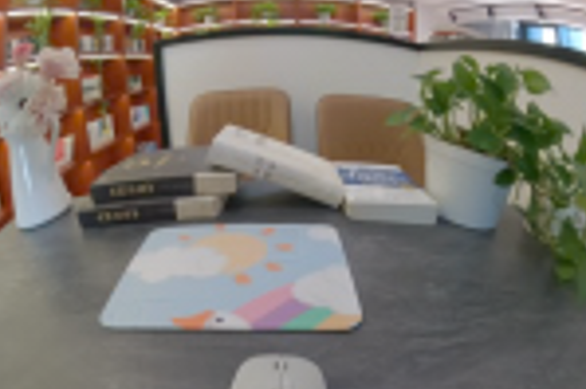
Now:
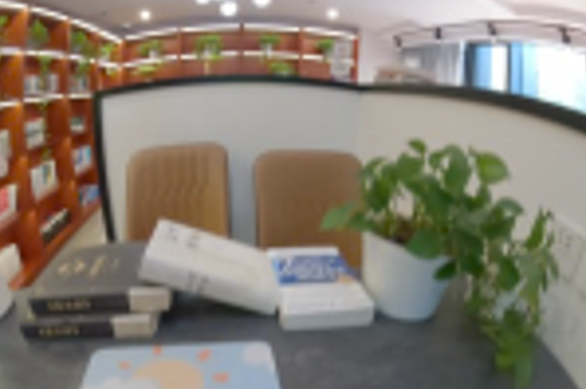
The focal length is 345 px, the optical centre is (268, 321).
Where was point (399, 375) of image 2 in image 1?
[465, 265]
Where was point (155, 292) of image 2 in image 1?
[222, 175]
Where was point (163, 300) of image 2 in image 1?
[230, 183]
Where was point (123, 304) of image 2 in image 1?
[188, 187]
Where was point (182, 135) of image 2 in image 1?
[244, 82]
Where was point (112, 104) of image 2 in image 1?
[173, 52]
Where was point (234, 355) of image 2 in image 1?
[298, 233]
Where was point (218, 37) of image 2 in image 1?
[274, 4]
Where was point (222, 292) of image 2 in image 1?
[288, 179]
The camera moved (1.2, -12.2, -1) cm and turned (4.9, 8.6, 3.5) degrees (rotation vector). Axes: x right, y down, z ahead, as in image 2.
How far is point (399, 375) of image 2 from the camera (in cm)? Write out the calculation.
In image 1: (465, 265)
Lens distortion: too large to triangulate
Depth ≈ 42.9 cm
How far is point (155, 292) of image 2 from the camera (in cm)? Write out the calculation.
In image 1: (222, 175)
Lens distortion: too large to triangulate
Depth ≈ 46.6 cm
